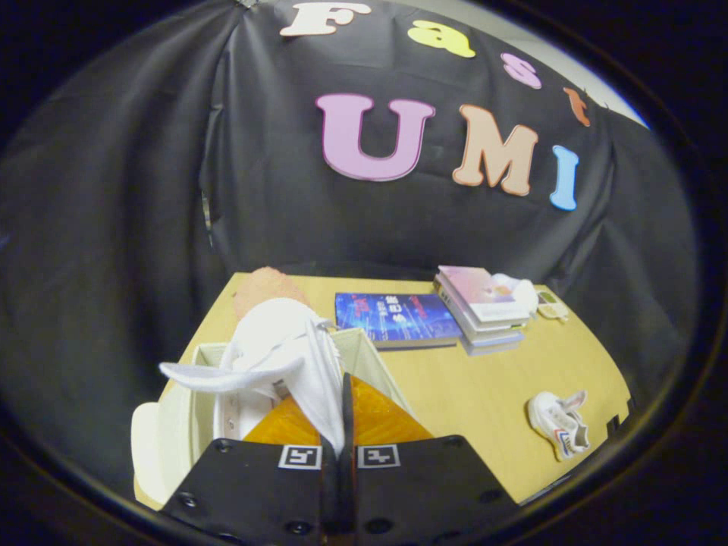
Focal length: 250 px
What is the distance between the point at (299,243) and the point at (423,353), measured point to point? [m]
0.510m.
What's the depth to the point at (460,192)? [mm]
699mm.
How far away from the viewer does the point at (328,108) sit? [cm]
54.2cm.
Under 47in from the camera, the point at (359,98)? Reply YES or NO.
YES.
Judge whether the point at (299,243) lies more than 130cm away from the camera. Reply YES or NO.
NO.
